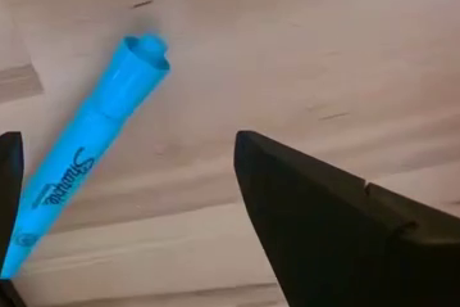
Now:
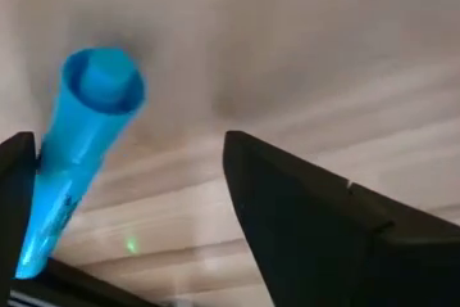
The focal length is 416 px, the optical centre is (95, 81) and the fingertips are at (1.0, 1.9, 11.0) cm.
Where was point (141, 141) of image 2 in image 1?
[165, 152]
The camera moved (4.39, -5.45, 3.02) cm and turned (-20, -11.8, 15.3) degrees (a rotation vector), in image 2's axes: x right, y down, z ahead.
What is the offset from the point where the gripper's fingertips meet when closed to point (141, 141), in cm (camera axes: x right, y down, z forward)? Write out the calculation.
In image 1: (165, 152)
Lens distortion: small
With the camera's turn undone = (165, 152) rotated by (20, 11.8, -15.3) degrees = (256, -29)
Disparity in y = -29 - 141 = -170 px
Pixels from centre = -29 - 81 = -110 px
Depth = (focal length × move down - pixels from centre × move ahead) / disparity = (416 × (-5.45) - (-110) × 3.02) / (-170) = (-2267.2 - (-332.2)) / (-170) = -1935 / (-170) = 11.4 cm
Right of the camera = (x - centre x) × depth / focal length = (141 - 95) × 11.4 / 416 = 1.3 cm
Down from the camera = (y - centre y) × depth / focal length = (141 - 81) × 11.4 / 416 = 1.6 cm
From the fingertips = (right, down, depth) - fingertips = (1.3, 1.6, 11.4) - (1.0, 1.9, 11.0) = (0.3, -0.3, 0.4) cm
Between the fingers? maybe
